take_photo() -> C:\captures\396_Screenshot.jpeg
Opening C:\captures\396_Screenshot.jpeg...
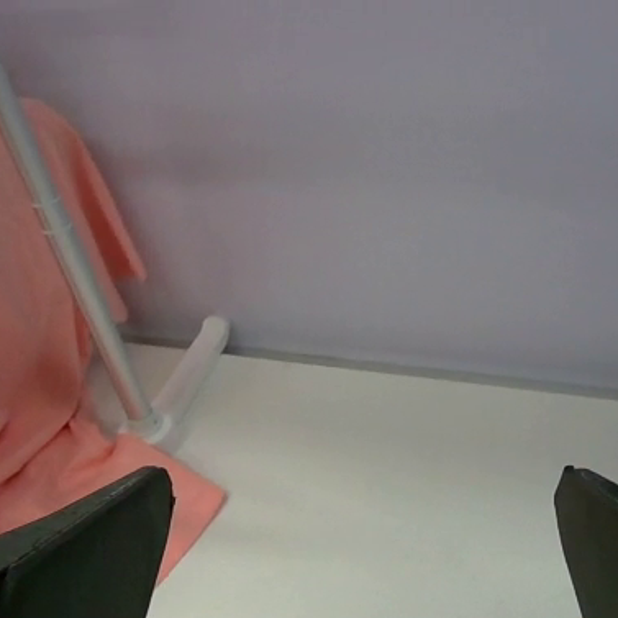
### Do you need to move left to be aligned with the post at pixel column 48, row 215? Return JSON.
{"result": true}

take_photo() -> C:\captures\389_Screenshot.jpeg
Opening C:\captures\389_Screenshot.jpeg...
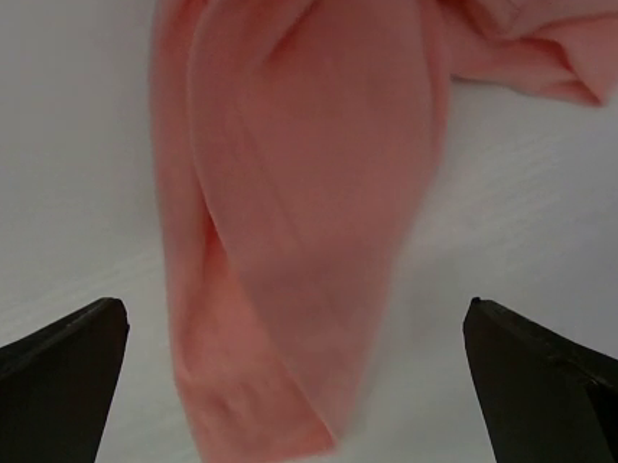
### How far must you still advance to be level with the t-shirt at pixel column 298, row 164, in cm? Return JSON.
{"result_cm": 7.4}

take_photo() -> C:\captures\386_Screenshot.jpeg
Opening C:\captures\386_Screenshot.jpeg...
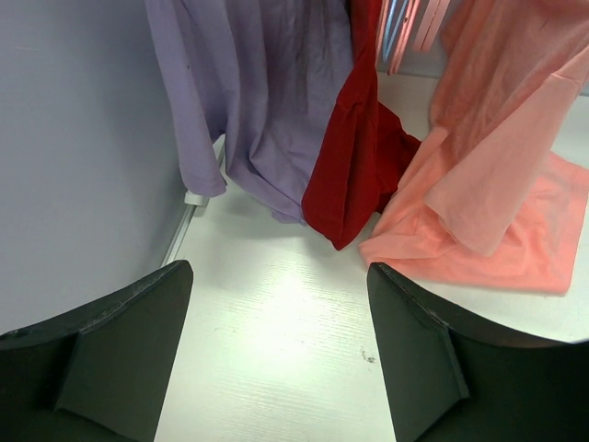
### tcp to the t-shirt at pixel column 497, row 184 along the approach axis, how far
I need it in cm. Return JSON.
{"result_cm": 16.7}

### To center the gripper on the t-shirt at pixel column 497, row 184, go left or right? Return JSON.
{"result": "right"}

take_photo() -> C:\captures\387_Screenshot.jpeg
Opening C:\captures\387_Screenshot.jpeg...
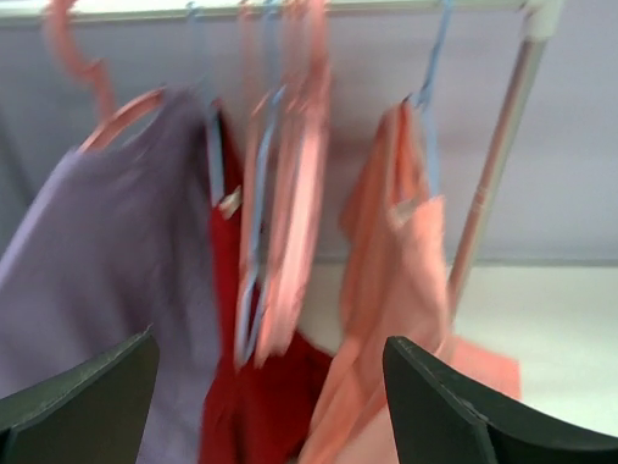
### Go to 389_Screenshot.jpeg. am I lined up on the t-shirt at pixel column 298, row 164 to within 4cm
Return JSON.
{"result": true}

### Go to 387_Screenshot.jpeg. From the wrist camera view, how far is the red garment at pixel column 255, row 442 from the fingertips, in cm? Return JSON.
{"result_cm": 31.2}

